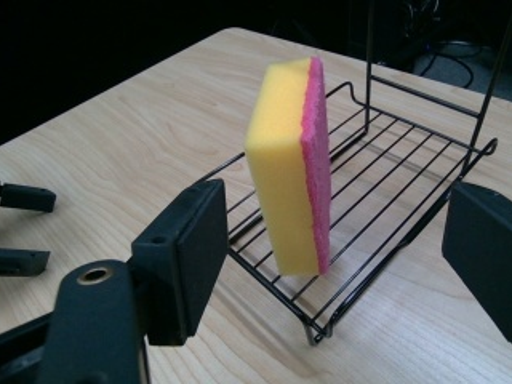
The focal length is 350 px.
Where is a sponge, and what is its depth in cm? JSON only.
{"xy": [287, 140], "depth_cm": 13.9}
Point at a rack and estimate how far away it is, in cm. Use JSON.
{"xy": [415, 160], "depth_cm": 32.8}
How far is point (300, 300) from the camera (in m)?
0.244
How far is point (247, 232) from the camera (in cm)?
29.2
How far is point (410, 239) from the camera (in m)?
0.263
